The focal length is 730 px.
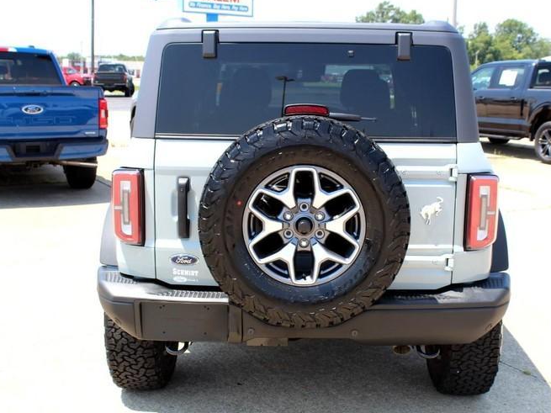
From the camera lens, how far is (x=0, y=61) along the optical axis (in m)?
10.3

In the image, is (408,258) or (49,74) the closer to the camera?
(408,258)

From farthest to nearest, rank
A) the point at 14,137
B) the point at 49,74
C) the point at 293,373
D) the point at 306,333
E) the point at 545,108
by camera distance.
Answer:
the point at 545,108
the point at 49,74
the point at 14,137
the point at 293,373
the point at 306,333

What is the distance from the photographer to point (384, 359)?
4372 millimetres

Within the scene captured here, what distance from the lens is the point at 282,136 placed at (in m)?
2.95

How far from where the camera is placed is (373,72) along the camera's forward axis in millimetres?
3519

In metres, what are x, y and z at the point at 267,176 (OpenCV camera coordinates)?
(-0.03, -0.13, 3.01)

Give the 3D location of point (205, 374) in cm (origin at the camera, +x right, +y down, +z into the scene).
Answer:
(-39, 95, 411)

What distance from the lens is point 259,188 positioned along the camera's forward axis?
3025 millimetres

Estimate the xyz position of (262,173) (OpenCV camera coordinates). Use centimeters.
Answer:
(-6, -14, 300)

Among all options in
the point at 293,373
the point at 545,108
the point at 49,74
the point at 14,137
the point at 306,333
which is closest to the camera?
the point at 306,333

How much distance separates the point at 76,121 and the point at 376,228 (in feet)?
22.4

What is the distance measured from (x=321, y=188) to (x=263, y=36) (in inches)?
34.5

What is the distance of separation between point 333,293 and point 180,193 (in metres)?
0.85

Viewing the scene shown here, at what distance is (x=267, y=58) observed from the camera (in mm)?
3501

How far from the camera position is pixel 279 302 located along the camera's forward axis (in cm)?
304

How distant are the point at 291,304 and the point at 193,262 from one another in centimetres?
57

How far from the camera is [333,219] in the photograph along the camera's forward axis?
3.04m

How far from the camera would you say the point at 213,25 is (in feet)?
11.5

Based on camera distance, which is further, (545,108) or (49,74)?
(545,108)

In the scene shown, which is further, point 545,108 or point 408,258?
point 545,108

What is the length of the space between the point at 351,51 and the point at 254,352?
77.4 inches

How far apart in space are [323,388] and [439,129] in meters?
1.55
